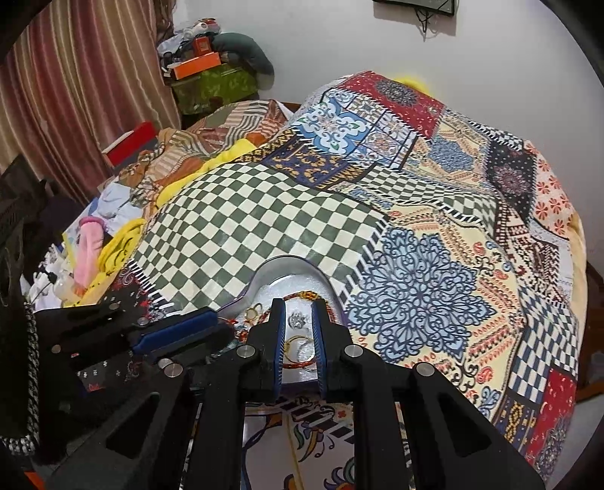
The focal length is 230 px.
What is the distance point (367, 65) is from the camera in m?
0.925

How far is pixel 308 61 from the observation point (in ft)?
3.502

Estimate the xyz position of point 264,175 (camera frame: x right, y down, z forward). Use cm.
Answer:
(-3.5, -8.5, 25.8)

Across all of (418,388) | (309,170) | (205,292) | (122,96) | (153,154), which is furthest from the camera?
(122,96)

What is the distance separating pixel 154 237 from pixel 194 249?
8.3 cm

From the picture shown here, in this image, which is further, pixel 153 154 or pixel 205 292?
pixel 153 154

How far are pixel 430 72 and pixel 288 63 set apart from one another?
34.01 inches

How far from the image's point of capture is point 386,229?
20.4 cm

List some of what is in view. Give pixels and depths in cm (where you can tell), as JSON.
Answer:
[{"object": "striped curtain", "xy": [76, 94]}, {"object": "tin", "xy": [286, 258], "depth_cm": 17.8}]

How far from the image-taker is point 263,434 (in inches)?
4.29

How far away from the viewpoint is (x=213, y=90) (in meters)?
1.111

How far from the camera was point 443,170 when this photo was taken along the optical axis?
362 mm

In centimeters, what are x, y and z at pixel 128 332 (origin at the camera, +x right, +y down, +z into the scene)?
(-9.6, 4.8, 10.4)

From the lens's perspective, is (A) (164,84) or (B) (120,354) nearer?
(B) (120,354)

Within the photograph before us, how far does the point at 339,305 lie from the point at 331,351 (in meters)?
0.072

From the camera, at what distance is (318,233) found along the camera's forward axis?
21.7 centimetres

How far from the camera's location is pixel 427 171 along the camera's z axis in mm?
352

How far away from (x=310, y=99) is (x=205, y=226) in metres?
0.415
